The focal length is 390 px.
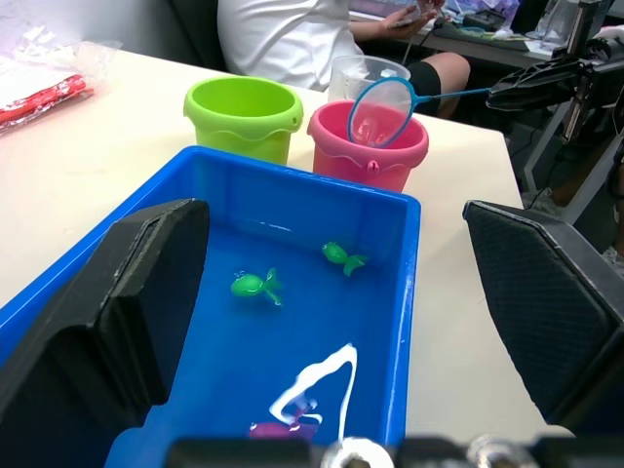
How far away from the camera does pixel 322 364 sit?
250 mm

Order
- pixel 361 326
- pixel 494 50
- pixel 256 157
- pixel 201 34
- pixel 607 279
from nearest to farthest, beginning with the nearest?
1. pixel 607 279
2. pixel 361 326
3. pixel 256 157
4. pixel 201 34
5. pixel 494 50

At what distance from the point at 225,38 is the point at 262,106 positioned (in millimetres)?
600

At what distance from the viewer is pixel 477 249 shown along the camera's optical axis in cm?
9.4

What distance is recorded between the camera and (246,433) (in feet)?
0.696

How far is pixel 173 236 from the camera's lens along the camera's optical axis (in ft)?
0.232

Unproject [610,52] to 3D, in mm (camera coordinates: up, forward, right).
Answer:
(145, 301, 241)

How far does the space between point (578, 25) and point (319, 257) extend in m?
0.294

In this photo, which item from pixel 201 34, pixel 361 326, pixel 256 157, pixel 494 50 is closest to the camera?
pixel 361 326

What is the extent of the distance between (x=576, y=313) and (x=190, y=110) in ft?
1.156

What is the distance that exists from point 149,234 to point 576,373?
0.076 m

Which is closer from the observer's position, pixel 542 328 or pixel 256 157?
pixel 542 328

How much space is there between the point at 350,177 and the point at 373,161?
0.087ft

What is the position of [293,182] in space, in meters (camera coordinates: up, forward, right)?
(0.040, 0.308, -0.014)

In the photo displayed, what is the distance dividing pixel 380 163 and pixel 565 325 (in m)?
0.269

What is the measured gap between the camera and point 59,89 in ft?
1.631

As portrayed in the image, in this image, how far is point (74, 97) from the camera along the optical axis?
53.6cm

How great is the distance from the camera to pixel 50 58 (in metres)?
0.614

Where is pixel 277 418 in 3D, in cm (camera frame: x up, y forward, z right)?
(-10.8, 21.9, -1.9)

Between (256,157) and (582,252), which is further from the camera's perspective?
(256,157)

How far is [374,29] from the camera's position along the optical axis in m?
1.007

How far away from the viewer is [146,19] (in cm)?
79.8

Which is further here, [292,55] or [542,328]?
[292,55]
